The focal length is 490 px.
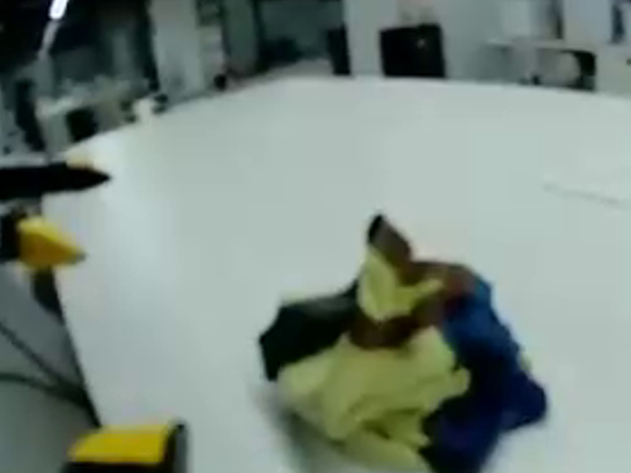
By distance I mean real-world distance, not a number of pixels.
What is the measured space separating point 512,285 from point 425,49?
2.652 m

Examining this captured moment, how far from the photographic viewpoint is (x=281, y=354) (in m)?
0.332

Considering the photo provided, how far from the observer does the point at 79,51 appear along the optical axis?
4.780 meters

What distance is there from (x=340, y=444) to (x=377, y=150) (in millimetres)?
620

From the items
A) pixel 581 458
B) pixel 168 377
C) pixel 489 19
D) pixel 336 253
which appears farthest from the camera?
pixel 489 19

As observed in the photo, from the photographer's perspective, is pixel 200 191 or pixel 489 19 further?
pixel 489 19

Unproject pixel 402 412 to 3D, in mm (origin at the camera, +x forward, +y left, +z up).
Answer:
(268, -47, -104)

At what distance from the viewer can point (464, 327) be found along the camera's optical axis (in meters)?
0.279

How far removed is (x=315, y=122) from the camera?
1.112 m

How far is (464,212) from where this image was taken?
55.2cm

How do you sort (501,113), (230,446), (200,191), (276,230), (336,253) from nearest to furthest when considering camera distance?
1. (230,446)
2. (336,253)
3. (276,230)
4. (200,191)
5. (501,113)

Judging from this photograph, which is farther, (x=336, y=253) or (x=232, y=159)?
(x=232, y=159)

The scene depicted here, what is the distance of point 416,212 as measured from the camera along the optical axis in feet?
1.891

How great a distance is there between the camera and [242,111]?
145.0cm

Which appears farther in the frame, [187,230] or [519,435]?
[187,230]

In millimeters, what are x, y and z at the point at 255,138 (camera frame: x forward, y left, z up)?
(1080, 141, 217)

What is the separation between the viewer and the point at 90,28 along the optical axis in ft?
15.685

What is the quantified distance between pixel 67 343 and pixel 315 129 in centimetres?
71.8

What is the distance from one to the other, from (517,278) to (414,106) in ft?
2.577

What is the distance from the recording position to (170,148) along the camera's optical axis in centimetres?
118.3

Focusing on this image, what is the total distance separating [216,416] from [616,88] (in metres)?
2.513

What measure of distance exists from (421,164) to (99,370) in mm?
544

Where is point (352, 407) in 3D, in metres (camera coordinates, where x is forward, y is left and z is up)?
(0.261, -0.017, -0.097)
